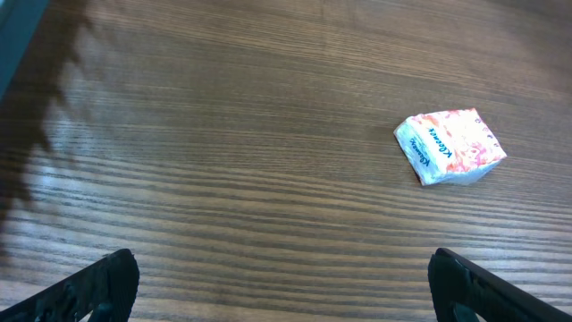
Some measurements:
### Does pixel (25, 261) or pixel (39, 86) sit farther from the camera?
Pixel (39, 86)

### Where along the depth axis is pixel (396, 162), counting from the camera?
9.7 in

### Tell me how far into the scene pixel (530, 180) sits, measured from the camera.
10.6 in

